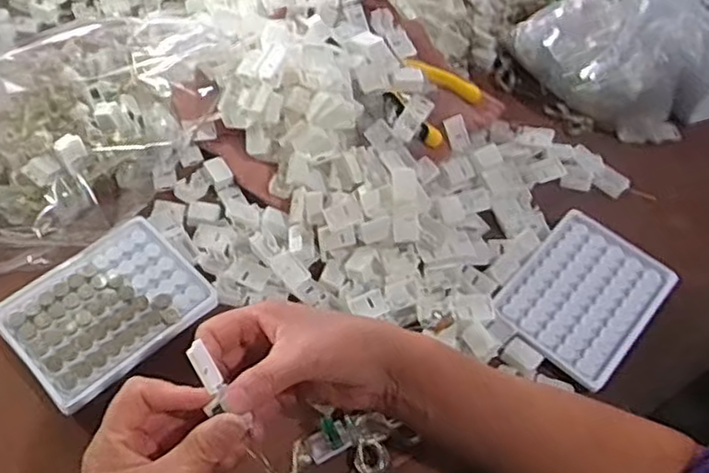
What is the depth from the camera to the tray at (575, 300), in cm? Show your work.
Edge pixels: (632, 243), (545, 358)
True size across the view: about 11.1 cm
Size in pixels = sqrt((632 - 545)^2 + (358 - 243)^2) = 144 px
Focal length: about 690 px
Depth = focal length * true size / size in pixels = 690 * 11.1 / 144 = 53.2 cm
